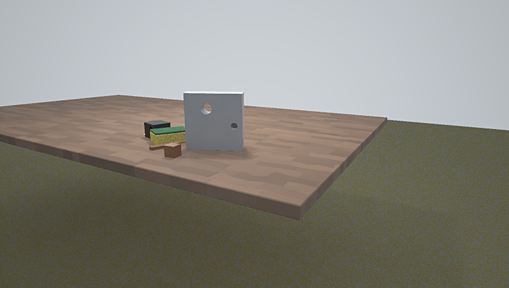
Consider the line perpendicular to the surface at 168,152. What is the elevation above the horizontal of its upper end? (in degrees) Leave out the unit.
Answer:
0
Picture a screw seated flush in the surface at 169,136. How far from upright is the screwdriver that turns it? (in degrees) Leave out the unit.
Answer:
89
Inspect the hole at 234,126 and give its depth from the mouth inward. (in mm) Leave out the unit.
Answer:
19
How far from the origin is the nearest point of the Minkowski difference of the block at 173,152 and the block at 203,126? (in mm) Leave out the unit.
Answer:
51
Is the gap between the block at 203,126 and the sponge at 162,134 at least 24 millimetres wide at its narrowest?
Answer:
Yes.
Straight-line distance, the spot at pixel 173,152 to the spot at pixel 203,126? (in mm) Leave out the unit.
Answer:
118
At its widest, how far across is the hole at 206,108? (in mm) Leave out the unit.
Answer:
32
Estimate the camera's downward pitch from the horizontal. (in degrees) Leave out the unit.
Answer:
15
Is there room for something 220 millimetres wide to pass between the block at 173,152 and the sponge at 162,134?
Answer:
No.
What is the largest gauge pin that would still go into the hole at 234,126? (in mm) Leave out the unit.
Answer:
20
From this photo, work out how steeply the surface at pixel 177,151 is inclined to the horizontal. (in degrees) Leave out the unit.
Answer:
90
